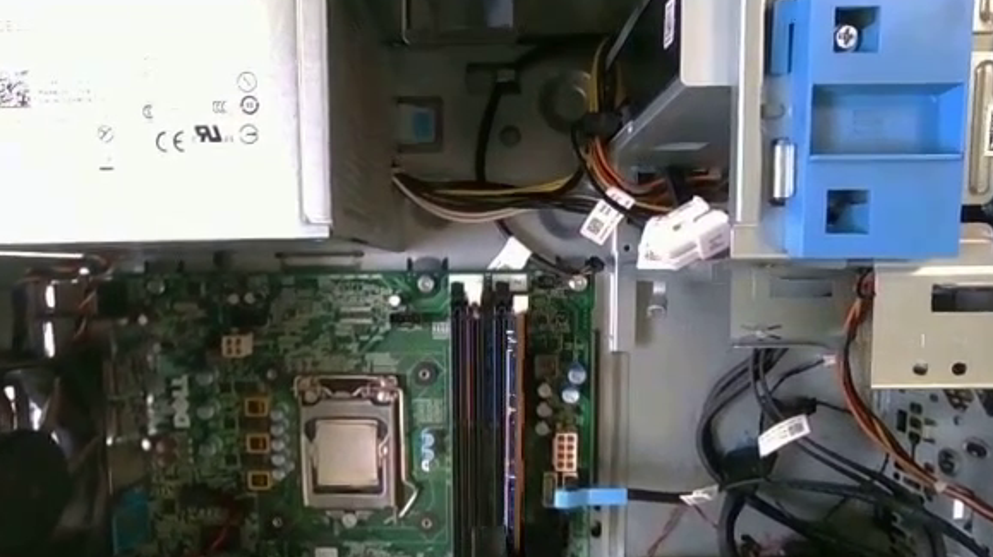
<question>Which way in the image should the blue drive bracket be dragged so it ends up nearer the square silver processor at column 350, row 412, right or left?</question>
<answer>left</answer>
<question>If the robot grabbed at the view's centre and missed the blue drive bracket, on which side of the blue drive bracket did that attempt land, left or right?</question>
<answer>left</answer>
